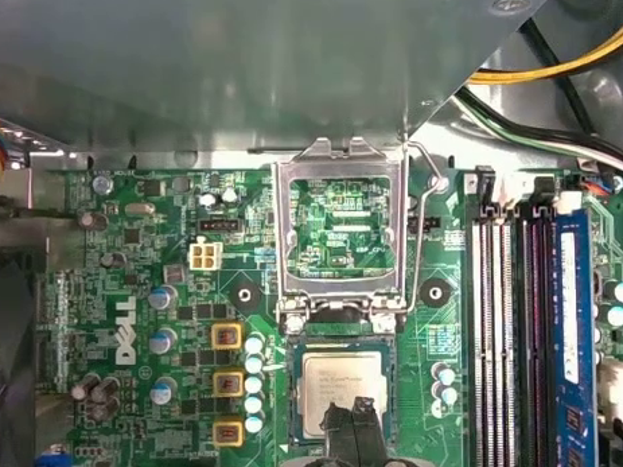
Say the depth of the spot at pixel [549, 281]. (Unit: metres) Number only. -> 0.204
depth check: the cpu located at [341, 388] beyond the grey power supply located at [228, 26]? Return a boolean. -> True
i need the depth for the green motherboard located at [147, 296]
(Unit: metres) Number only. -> 0.211
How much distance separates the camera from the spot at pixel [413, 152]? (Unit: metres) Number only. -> 0.219
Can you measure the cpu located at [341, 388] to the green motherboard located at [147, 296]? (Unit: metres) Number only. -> 0.083
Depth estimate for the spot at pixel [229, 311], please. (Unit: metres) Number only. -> 0.211
